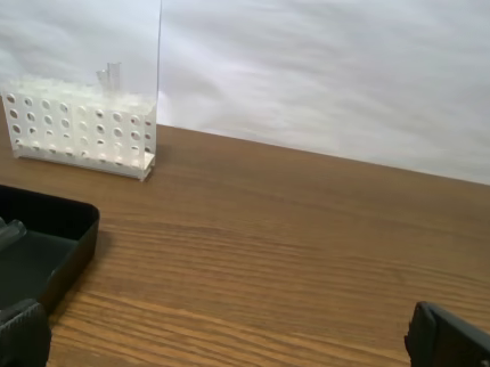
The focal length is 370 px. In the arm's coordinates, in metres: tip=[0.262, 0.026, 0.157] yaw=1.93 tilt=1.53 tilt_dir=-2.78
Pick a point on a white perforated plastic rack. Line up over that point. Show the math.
White perforated plastic rack: at (81, 125)
Spot straight below the gripper: below the image
Offset right in the image ≈ -0.179 m
Offset up in the image ≈ 0.378 m
Image right, in the arm's axes = (cos(yaw), sin(yaw)) = (cos(1.93), sin(1.93)) = (-0.352, 0.936)
Image up, in the arm's axes = (-sin(yaw), cos(yaw)) = (-0.936, -0.352)
Move = offset right × image right + offset up × image up = -0.179 × (-0.352, 0.936) + 0.378 × (-0.936, -0.352) = (-0.291, -0.301) m
Target = tip + move = (0.262, 0.026) + (-0.291, -0.301) = (-0.029, -0.275) m
Length of the move = √((-0.291)² + (-0.301)²) = 0.419 m
Already lined up (within 0.02 m)? 0.419 ≥ 0.02, so no
